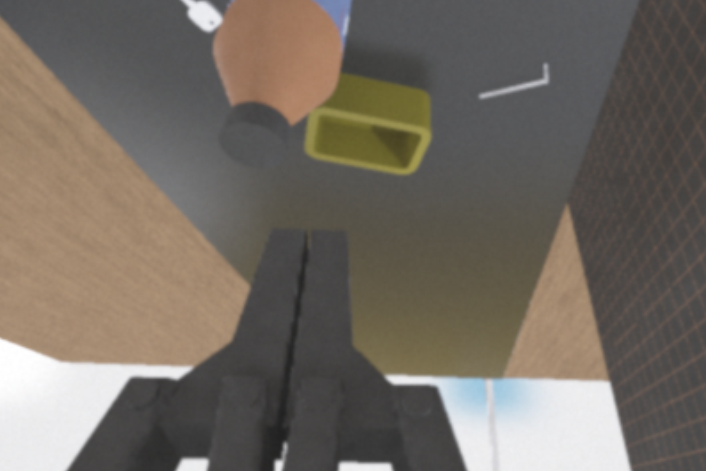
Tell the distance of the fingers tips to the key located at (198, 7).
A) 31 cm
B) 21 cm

A

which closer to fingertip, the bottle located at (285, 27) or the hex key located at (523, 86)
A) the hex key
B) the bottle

B

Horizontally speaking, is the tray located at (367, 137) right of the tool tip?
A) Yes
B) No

A

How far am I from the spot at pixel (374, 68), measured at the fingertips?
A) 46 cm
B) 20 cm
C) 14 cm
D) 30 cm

D

